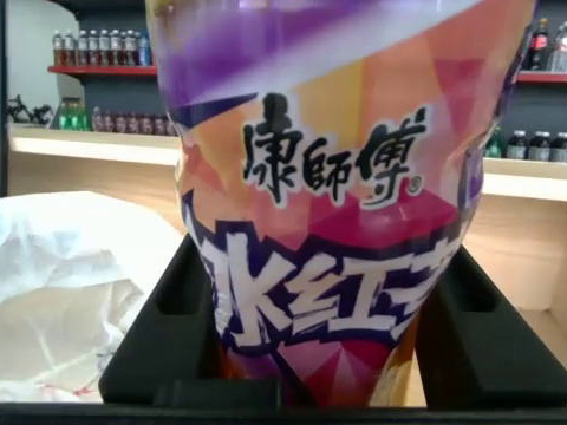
I'd like the distance from the camera to point (x=75, y=348). [mm]
=> 375
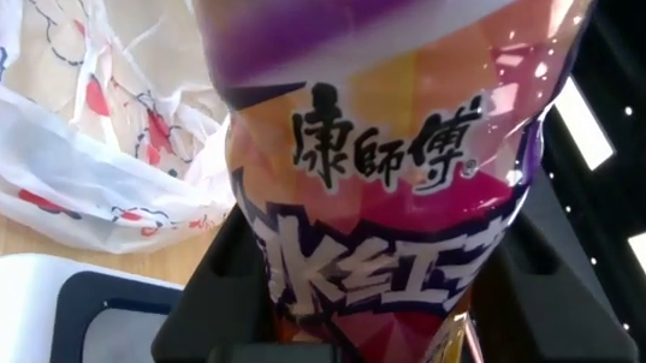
I'd like the distance from the camera to point (x=481, y=198). [mm]
=> 61
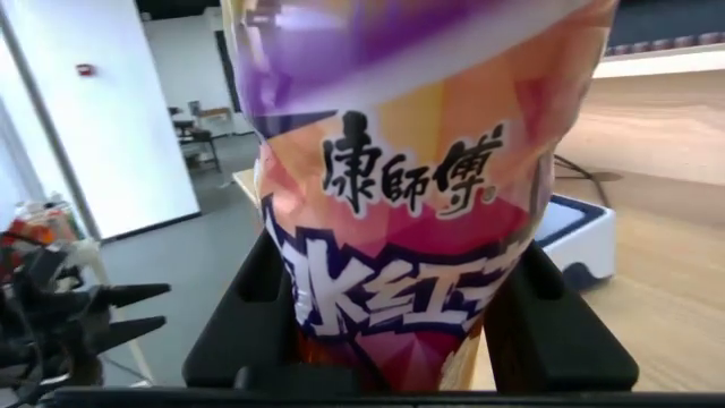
I'd like the distance from the camera to point (x=696, y=292). [mm]
=> 314
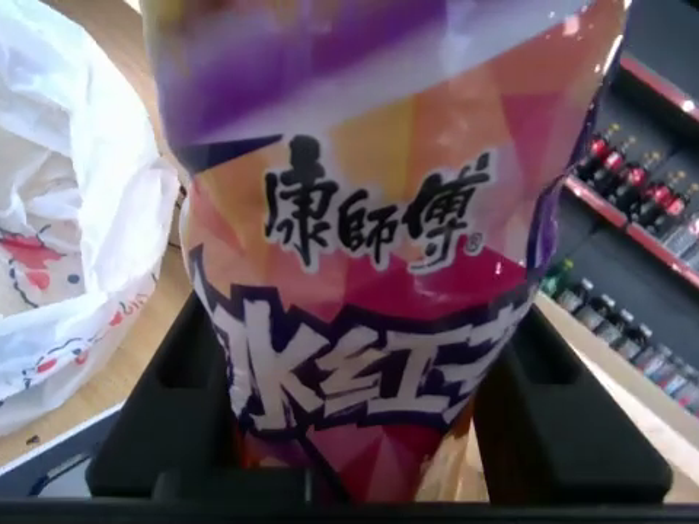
I'd like the distance from the camera to point (x=22, y=304). [mm]
=> 297
